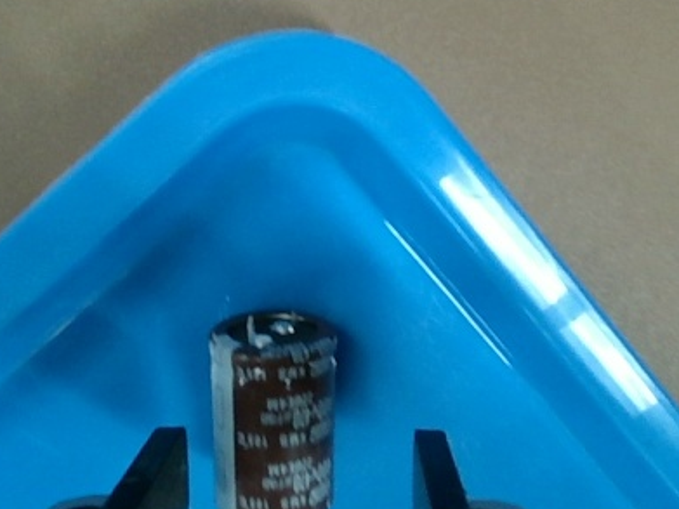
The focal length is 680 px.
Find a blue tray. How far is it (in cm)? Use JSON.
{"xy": [290, 176], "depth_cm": 16.6}
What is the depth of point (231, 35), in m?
0.160
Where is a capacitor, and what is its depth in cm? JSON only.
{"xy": [271, 358], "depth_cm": 14.7}
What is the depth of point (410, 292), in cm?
17.6
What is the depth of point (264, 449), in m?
0.150
